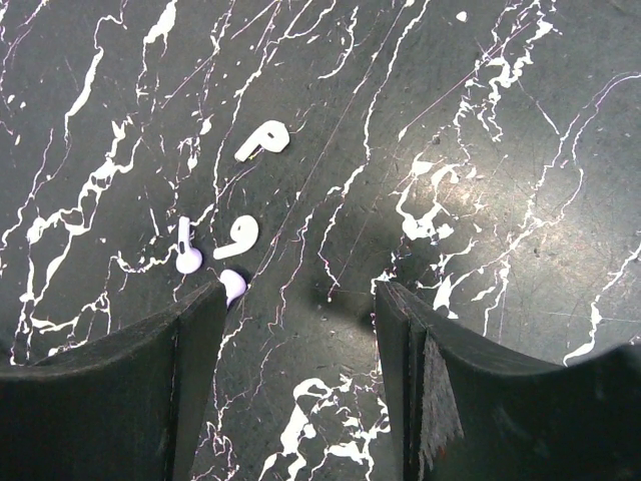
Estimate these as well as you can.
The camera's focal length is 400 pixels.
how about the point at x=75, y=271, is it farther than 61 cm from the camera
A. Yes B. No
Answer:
B
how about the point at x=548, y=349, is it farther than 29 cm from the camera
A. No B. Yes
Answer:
A
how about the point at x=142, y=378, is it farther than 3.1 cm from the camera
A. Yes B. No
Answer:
A
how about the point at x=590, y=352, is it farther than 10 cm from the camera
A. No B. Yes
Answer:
B
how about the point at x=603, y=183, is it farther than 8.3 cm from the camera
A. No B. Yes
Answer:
B
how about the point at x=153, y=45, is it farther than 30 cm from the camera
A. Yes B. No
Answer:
B
